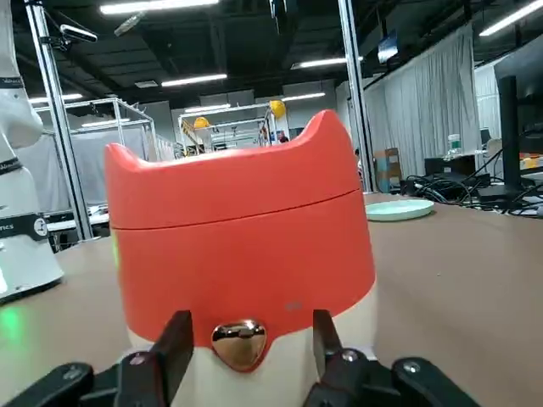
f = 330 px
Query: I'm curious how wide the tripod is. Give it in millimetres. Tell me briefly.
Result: I can't spot any tripod.
Query: Give a pixel on the small shiny latch button, and its distance along the optical axis in millimetres.
Result: (239, 342), 155 millimetres
